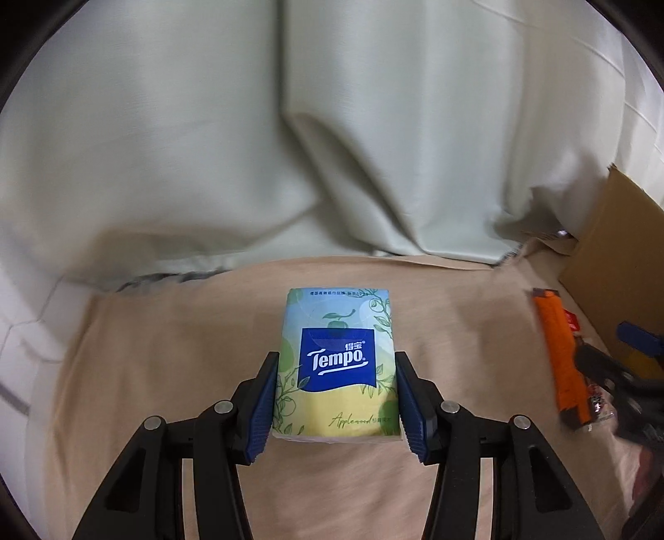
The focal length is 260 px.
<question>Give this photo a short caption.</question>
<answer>Gripper holding a Tempo tissue pack</answer>
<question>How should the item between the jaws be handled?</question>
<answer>Grip it gently by its sides so the soft pack isn't crushed.</answer>
<question>Which lies at a shorter distance from the camera: point (435, 364) or point (341, 459)?</question>
<answer>point (341, 459)</answer>
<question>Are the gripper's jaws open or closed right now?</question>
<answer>Partly open, around an item</answer>
<question>What's the range from the camera to the cloth at (166, 353)? Measure in mm. A rough figure will do. Number only.</question>
<answer>157</answer>
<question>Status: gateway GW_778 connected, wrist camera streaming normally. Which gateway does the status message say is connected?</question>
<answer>The connected gateway is GW_778.</answer>
<question>between the curtain at (291, 146) and the tissue pack at (337, 366) which is further from camera</question>
<answer>curtain</answer>
<question>depth from camera for point (445, 124)
Measure in mm. A rough figure will do. Number only.</question>
<answer>186</answer>
